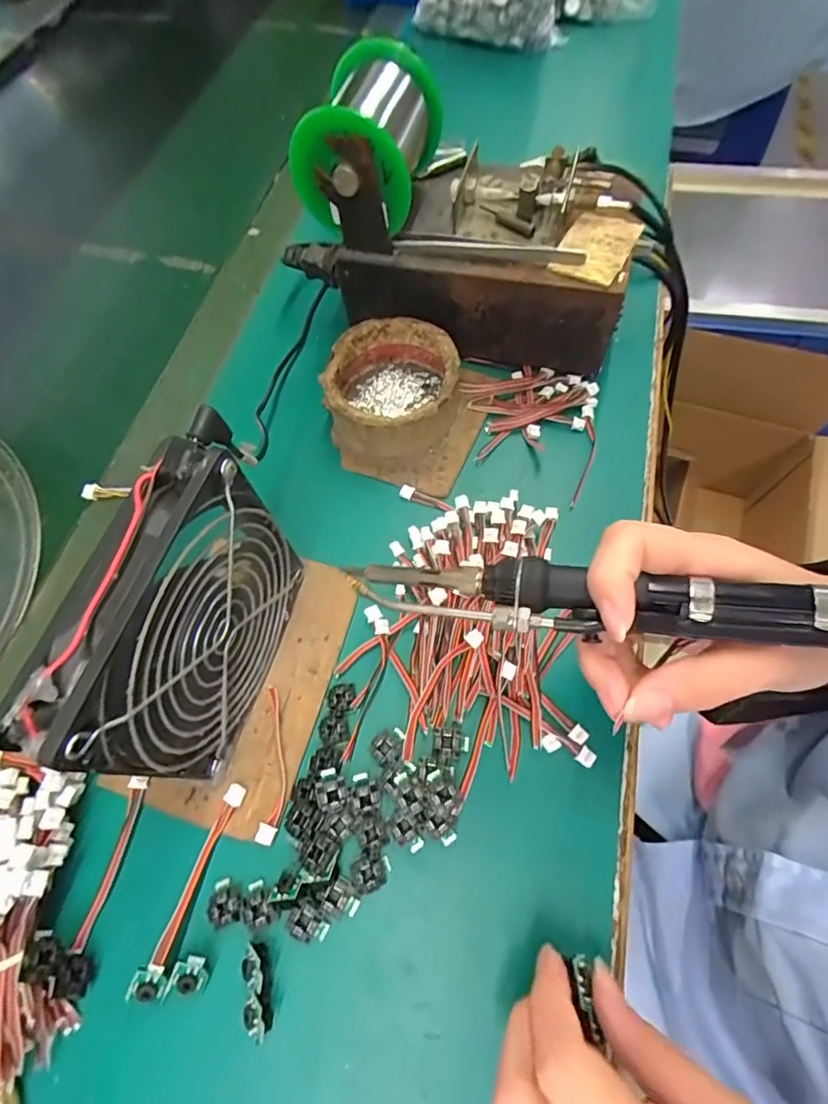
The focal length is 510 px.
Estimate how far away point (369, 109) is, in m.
0.27
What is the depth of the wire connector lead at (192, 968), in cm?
23.2
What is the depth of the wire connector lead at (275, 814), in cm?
25.5
